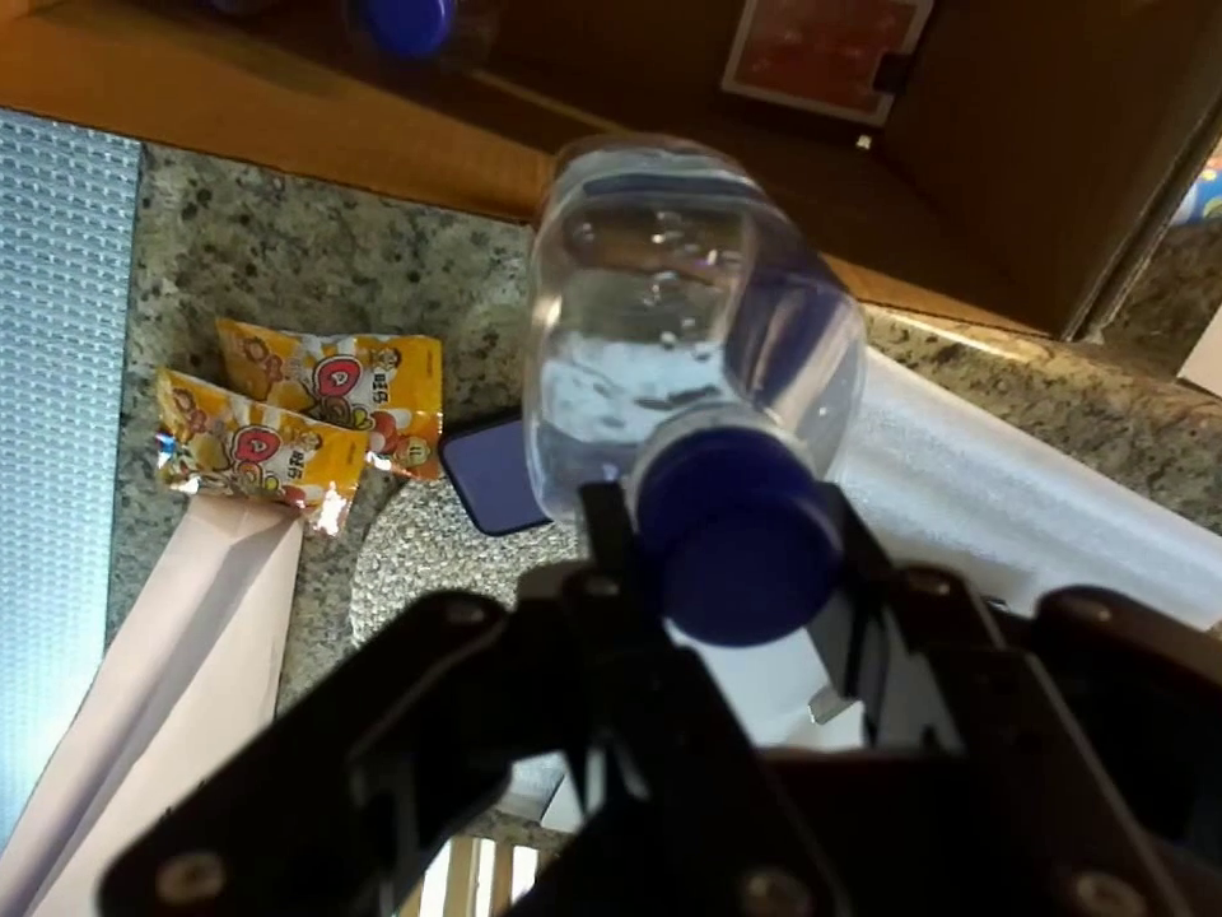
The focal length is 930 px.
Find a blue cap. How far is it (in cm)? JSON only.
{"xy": [737, 533], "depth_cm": 13.8}
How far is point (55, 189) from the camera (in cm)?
138.7
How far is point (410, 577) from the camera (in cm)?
56.1
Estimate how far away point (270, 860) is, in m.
0.081
